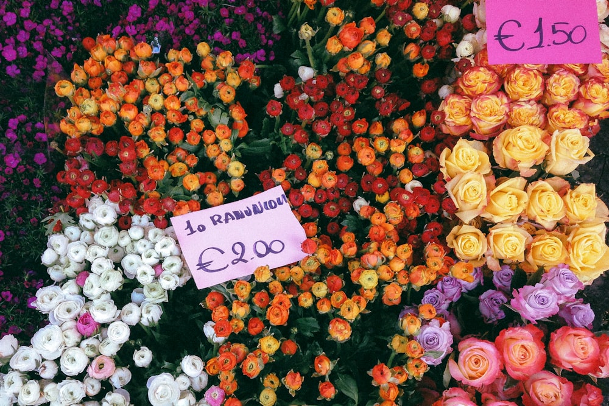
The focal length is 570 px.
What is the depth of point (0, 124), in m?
0.811
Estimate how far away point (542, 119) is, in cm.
77.7
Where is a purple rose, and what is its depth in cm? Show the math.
Position in the image: (435, 341)
Endpoints: (433, 364), (437, 320)
Apparent size = sqrt((437 - 433)**2 + (364 - 320)**2) = 44 px
True size ~ 5.2 cm
Distance = focal length * true size / apparent size = 570 * 5.2 / 44 = 67.4 cm
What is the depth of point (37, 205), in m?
0.794
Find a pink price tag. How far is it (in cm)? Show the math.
Position in the image: (239, 237)
Endpoints: (182, 251), (299, 224)
Apparent size = sqrt((299 - 182)**2 + (251 - 224)**2) = 120 px
True size ~ 15.7 cm
Distance = focal length * true size / apparent size = 570 * 15.7 / 120 = 74.6 cm
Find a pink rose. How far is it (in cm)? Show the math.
Position in the image: (522, 350)
Endpoints: (516, 327), (528, 377)
Apparent size = sqrt((528 - 516)**2 + (377 - 327)**2) = 51 px
True size ~ 5.8 cm
Distance = focal length * true size / apparent size = 570 * 5.8 / 51 = 64.8 cm
